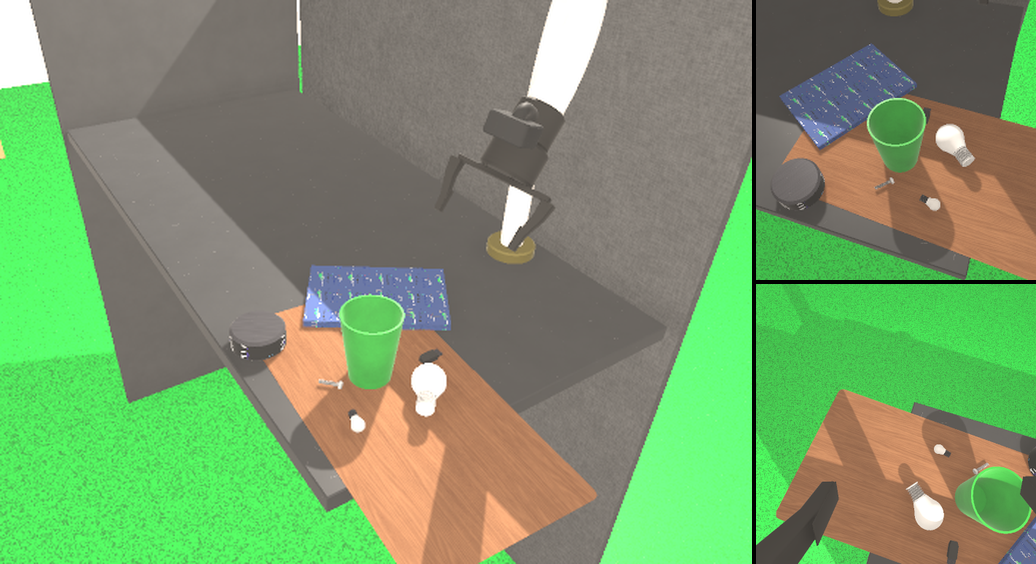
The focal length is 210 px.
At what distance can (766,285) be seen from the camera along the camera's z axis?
1759 millimetres

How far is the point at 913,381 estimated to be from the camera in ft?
5.10

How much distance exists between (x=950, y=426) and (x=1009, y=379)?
4.742 ft

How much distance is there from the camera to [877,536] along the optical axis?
370 millimetres

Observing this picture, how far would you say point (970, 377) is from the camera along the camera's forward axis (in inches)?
62.86

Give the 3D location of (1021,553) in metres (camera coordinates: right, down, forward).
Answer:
(0.220, 0.228, 0.363)

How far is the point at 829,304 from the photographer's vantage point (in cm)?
173.9

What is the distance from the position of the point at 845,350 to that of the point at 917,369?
550mm

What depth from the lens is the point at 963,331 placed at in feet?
5.71

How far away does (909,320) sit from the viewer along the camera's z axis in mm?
1740

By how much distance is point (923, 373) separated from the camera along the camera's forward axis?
1.58 m

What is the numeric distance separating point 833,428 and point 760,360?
1.45 metres

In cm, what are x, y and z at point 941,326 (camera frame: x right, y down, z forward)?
(38.0, -80.8, 174.2)

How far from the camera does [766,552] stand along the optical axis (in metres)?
0.07

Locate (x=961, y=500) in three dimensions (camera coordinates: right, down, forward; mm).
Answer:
(109, 127, 349)

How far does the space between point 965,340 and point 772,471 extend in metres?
1.67
